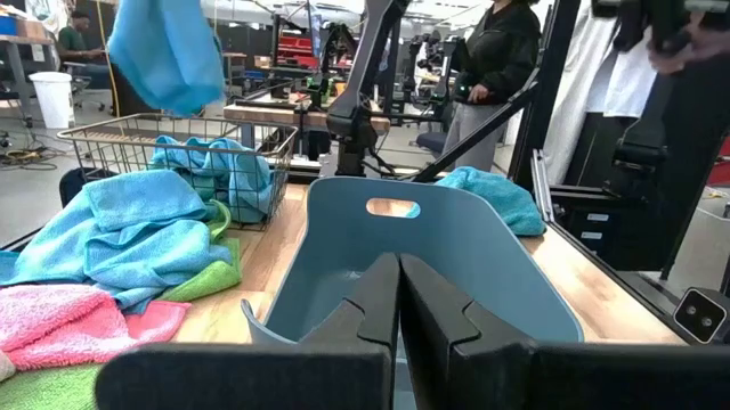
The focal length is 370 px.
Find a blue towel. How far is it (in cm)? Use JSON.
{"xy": [505, 195], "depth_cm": 62.2}
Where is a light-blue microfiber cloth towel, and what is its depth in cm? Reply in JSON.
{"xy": [122, 244], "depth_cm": 40.3}
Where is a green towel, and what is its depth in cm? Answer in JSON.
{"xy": [54, 388], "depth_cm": 23.1}
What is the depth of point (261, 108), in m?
1.829
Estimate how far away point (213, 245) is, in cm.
43.5
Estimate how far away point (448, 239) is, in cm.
42.3
